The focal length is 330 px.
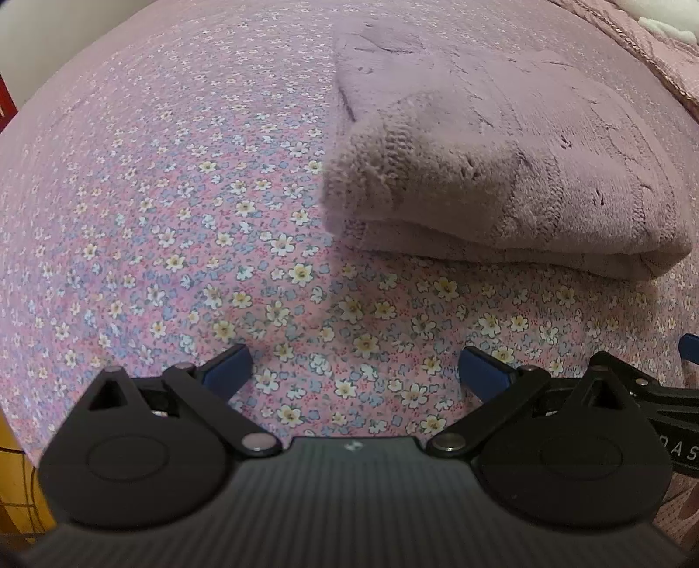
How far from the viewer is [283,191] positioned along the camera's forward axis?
0.582ft

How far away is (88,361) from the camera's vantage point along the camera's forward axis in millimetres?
131

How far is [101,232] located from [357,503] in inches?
8.31

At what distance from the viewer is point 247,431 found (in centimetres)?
6.4

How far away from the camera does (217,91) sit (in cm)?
21.3

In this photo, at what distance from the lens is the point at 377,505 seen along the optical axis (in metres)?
0.044

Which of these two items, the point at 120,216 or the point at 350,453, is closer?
the point at 350,453

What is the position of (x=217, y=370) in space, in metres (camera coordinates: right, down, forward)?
(-0.048, 0.032, 0.104)

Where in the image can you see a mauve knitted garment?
(502,166)

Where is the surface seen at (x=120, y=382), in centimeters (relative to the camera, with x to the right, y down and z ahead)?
(-6.9, 3.1, 7.4)

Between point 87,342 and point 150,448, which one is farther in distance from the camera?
point 87,342

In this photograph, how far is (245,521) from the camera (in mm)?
40

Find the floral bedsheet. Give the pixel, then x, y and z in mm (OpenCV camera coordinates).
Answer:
[174, 244], at (-102, -19, 163)

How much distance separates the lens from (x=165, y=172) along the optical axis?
0.180 metres

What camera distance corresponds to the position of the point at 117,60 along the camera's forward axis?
0.808 ft

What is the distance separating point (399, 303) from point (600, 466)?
120 mm

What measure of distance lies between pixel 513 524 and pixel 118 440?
0.080m

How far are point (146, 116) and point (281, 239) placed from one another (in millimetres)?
179

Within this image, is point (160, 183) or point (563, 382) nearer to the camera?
point (563, 382)
